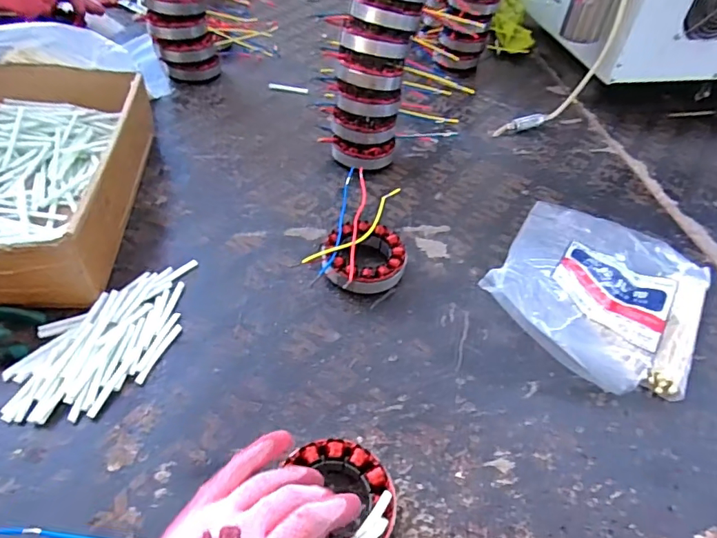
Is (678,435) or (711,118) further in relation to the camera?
(711,118)

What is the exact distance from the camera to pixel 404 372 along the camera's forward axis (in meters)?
0.44

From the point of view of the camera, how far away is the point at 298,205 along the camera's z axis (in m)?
0.58

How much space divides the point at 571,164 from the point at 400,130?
0.824ft

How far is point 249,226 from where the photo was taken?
0.55 meters

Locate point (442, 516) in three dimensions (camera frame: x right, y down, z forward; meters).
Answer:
(0.063, 0.183, 0.354)

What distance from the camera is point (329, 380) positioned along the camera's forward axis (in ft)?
1.39

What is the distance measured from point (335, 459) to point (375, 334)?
0.14 metres

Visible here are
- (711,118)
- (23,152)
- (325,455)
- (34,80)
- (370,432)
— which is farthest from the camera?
(711,118)

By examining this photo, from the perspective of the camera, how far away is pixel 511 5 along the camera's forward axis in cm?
90.7

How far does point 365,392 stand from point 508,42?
0.79 metres

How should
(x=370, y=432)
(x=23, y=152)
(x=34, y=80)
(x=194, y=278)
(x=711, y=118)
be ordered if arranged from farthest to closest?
1. (x=711, y=118)
2. (x=34, y=80)
3. (x=23, y=152)
4. (x=194, y=278)
5. (x=370, y=432)

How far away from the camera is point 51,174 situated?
550 millimetres

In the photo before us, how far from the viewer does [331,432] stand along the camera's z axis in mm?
392

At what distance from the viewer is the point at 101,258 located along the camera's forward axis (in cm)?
45.7

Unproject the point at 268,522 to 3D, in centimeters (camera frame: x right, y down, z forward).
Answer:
(-5.0, 14.1, 26.7)

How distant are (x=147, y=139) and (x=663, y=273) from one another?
632 mm

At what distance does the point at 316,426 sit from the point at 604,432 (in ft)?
0.81

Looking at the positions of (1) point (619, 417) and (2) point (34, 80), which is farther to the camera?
(2) point (34, 80)

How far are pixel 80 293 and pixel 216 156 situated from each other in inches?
10.81

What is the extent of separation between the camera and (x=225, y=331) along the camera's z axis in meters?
0.45

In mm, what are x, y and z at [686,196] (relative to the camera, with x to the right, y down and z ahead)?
(447, -98, 652)

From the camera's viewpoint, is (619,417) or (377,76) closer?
(619,417)
